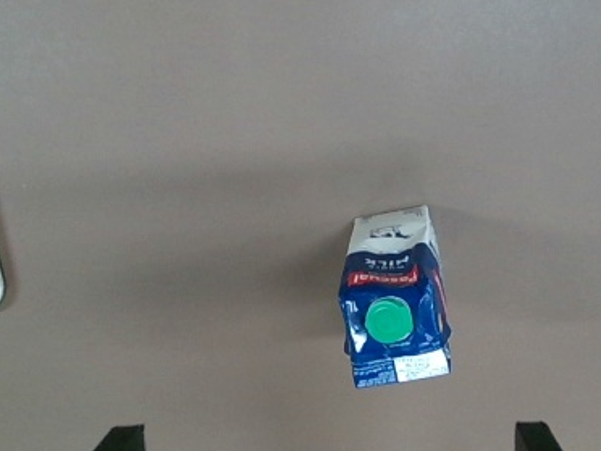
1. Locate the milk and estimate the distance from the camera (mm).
<396, 303>, 437 mm
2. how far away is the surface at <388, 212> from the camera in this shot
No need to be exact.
The camera is 623 mm from the surface at <388, 212>.
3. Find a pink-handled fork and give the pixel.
I'd need a view that shows the pink-handled fork, and this one doesn't.
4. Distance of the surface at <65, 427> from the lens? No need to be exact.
It's about 745 mm away.
